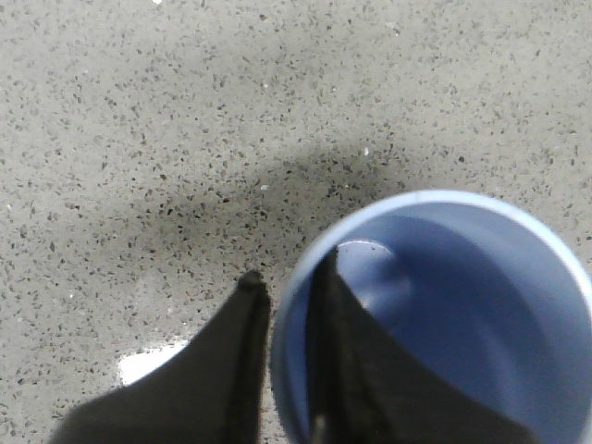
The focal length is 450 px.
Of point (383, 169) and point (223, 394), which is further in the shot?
point (383, 169)

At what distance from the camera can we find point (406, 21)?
22.1cm

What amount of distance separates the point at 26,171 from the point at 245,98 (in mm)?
104

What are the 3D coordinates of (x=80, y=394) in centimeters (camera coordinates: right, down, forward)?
(-9.5, 8.5, 20.0)

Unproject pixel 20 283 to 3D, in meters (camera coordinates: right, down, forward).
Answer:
(-0.122, 0.036, 0.202)

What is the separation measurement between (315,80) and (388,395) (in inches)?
6.74

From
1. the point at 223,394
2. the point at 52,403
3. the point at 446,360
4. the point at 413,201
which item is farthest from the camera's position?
the point at 52,403

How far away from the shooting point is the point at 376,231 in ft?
0.612

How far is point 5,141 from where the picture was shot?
206 millimetres

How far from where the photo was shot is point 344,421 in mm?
77

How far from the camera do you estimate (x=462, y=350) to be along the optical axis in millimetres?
159

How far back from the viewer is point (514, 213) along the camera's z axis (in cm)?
11.5

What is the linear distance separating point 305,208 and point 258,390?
11.8 centimetres

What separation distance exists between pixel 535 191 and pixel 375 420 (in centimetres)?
18.7

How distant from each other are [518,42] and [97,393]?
10.03 inches

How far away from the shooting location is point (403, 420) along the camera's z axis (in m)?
0.062

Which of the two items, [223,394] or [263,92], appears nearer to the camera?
[223,394]

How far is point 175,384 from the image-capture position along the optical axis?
6.8cm

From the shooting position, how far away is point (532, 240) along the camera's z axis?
0.118m

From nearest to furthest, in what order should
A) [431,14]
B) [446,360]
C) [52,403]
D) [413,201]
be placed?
[413,201] → [446,360] → [52,403] → [431,14]

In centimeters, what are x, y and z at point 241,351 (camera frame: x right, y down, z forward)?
(-1.0, 2.7, 8.2)

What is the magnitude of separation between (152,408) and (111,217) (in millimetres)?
160
